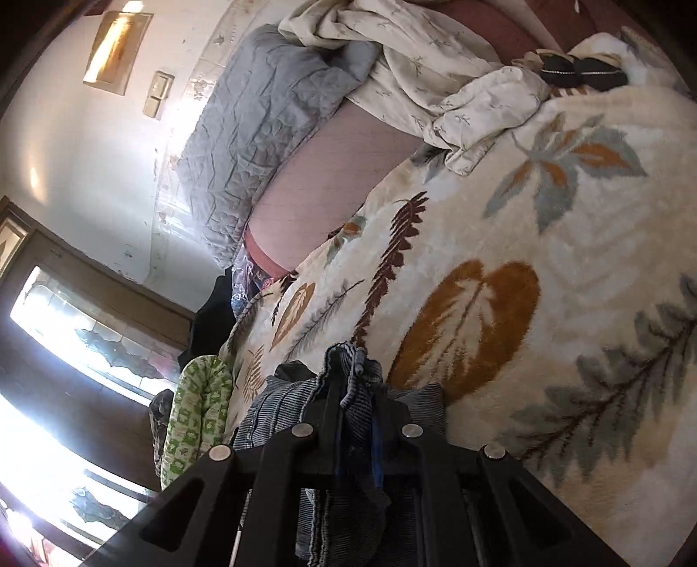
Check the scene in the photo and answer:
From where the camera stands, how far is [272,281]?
2.345 feet

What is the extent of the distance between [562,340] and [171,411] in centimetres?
80.7

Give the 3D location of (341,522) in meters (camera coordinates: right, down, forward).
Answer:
(-0.005, 0.091, 0.086)

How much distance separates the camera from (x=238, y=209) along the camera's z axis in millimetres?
546

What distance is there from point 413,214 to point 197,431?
703 mm

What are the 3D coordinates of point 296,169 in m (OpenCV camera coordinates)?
(-0.109, -0.261, 0.454)

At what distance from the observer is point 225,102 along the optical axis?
1.341ft

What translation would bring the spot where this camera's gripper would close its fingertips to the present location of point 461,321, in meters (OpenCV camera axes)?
(0.082, -0.025, 0.065)

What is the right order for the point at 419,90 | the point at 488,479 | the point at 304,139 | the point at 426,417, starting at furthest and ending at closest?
the point at 304,139
the point at 419,90
the point at 426,417
the point at 488,479

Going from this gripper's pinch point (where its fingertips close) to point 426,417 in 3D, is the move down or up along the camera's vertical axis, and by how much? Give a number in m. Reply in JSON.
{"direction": "down", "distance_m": 0.034}

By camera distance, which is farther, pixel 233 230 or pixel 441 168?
pixel 233 230

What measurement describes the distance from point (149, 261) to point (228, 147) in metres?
1.090

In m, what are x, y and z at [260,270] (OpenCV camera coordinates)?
(-0.272, -0.106, 0.744)

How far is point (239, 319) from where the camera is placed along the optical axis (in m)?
0.697

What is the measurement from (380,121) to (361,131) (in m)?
0.038

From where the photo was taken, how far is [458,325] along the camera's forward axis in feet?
0.642

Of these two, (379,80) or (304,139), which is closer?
(379,80)

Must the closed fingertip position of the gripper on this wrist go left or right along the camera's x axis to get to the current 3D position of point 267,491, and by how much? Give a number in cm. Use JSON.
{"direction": "left", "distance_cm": 2.2}

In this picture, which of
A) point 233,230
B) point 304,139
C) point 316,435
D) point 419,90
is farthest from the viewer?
point 233,230

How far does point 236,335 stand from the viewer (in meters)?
0.720

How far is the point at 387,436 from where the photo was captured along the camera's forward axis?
80mm

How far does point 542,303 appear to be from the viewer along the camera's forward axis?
14.1 cm

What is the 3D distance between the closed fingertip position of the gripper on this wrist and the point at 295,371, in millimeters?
149

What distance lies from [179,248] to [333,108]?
103.5 cm

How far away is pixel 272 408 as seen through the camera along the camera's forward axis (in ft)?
0.476

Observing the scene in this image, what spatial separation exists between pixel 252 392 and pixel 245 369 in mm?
118

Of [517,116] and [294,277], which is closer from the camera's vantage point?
[517,116]
